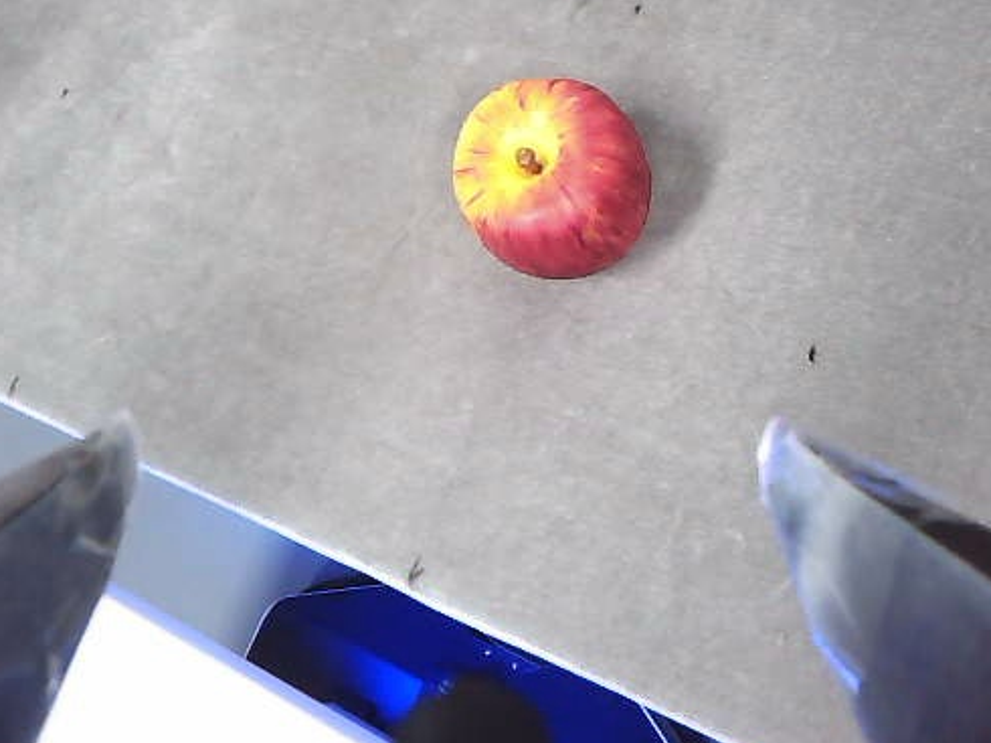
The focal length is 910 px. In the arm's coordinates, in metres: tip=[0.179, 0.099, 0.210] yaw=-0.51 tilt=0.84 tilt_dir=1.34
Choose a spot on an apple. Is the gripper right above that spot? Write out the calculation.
Apple: at (551, 179)
Spot straight below the gripper: (625, 590)
Error right in the picture ≈ -0.009 m
Error up in the picture ≈ 0.124 m
Picture right, in the arm's axes = (cos(yaw), sin(yaw)) = (cos(-0.51), sin(-0.51)) = (0.873, -0.488)
Picture up, in the arm's axes = (-sin(yaw), cos(yaw)) = (0.488, 0.873)
Move = error right * picture right + error up * picture up = -0.009 * (0.873, -0.488) + 0.124 * (0.488, 0.873) = (0.053, 0.113) m
Target = tip + move = (0.179, 0.099) + (0.053, 0.113) = (0.232, 0.212) m
Length of the move = sqrt(0.053^2 + 0.113^2) = 0.125 m
Lined up (within 0.02 m)? 0.125 >= 0.02, so no
